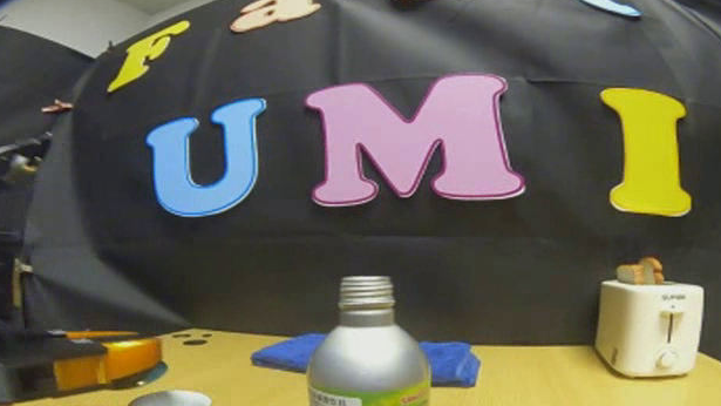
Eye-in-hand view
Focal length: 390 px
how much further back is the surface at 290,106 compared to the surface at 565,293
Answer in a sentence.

The surface at 290,106 is farther from the camera than the surface at 565,293 by 16.7 cm.

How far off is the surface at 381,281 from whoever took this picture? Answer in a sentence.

The surface at 381,281 sits 17.2 cm from the camera.

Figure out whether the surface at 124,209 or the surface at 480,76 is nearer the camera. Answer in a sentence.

The surface at 480,76 and the surface at 124,209 differ in depth, and the closer of them is the surface at 480,76.

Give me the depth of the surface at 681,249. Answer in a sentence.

The camera is separated from the surface at 681,249 by 48.4 cm.

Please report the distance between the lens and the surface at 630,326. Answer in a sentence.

The surface at 630,326 is at a depth of 37.3 cm.

